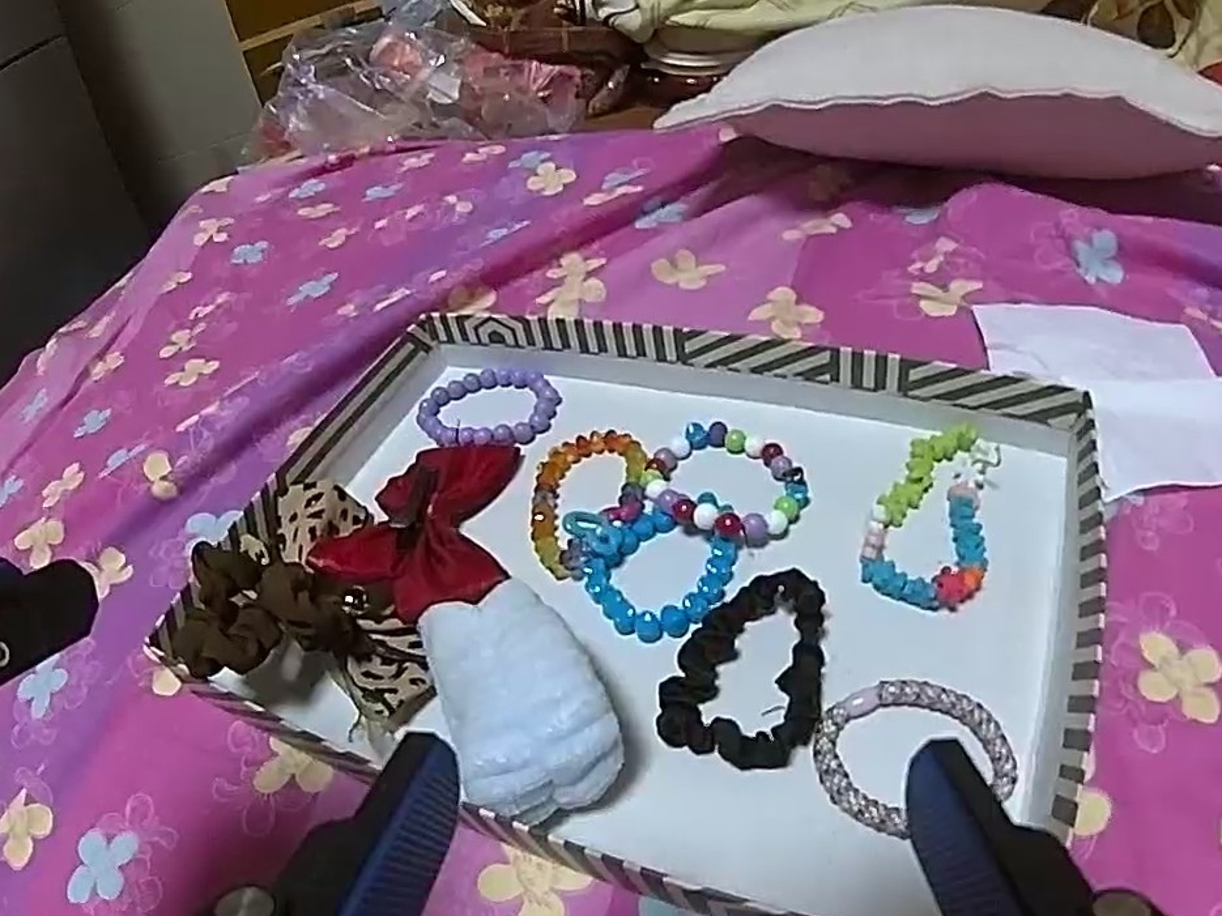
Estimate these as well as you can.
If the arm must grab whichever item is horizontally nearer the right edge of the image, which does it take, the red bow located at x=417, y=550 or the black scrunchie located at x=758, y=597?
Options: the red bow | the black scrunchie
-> the black scrunchie
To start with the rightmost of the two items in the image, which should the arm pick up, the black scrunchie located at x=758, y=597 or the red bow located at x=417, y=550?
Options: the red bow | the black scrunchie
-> the black scrunchie
